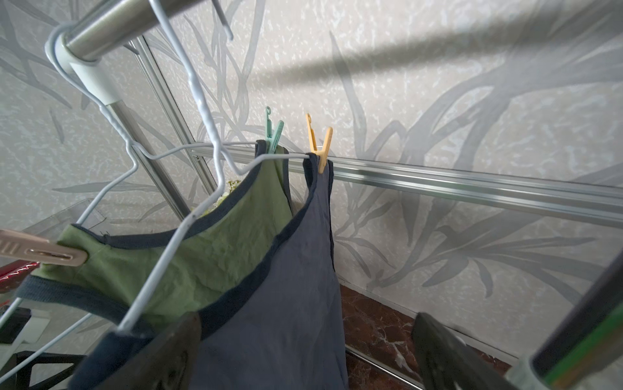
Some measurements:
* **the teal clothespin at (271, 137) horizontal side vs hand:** Left.
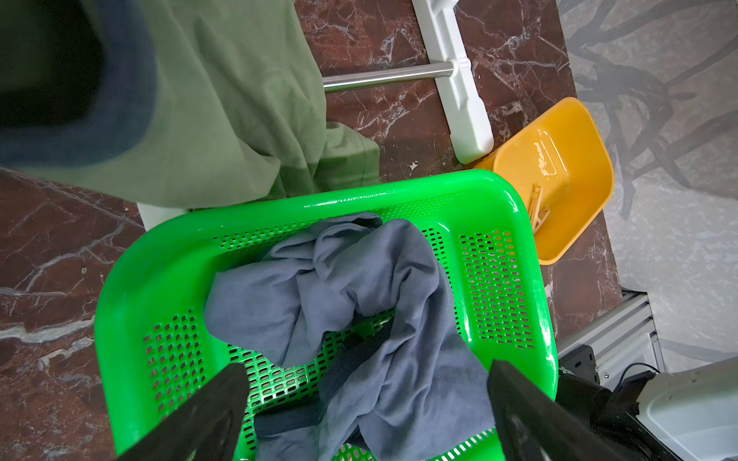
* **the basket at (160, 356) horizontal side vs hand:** Left.
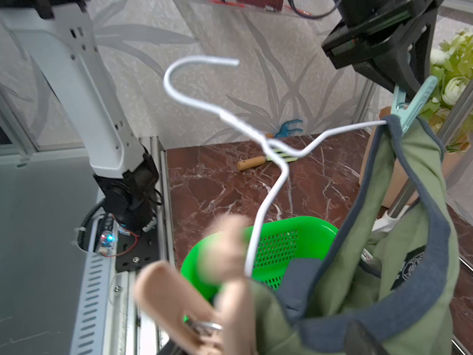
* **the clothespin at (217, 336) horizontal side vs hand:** Left.
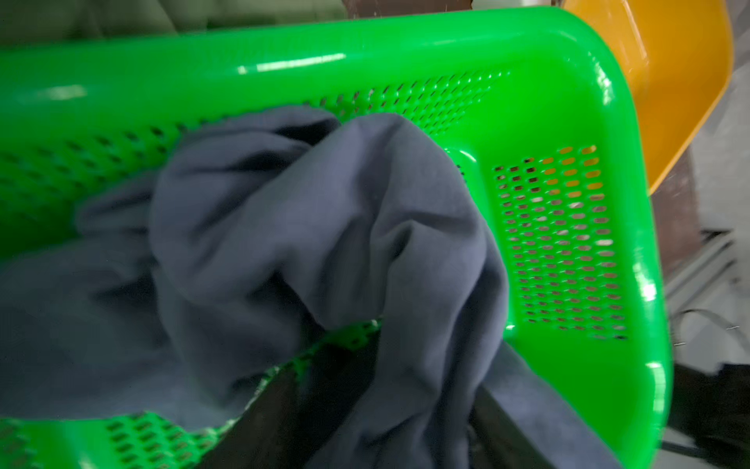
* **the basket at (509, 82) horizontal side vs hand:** Right.
